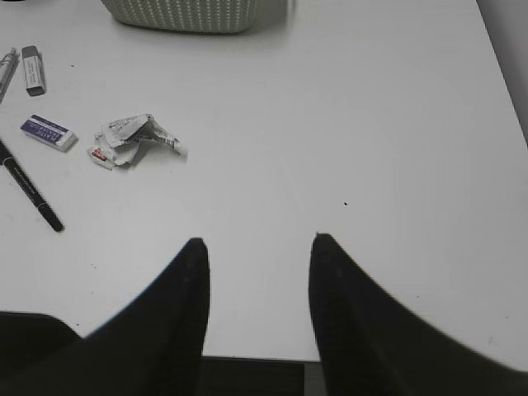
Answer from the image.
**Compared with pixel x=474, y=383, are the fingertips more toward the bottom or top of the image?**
top

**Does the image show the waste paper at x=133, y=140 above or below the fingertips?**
above

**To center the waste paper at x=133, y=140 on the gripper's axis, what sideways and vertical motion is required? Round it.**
4 inches left, 2 inches down

